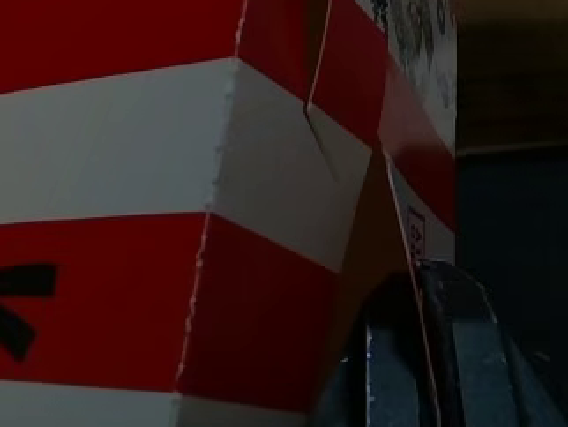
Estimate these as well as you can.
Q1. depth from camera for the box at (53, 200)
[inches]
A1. 3.4

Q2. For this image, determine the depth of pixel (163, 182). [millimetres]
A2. 79

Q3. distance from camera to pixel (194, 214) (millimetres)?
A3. 75

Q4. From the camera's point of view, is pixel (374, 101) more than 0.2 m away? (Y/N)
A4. N

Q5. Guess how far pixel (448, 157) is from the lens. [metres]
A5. 0.152

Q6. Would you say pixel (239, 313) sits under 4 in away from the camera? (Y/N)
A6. Y

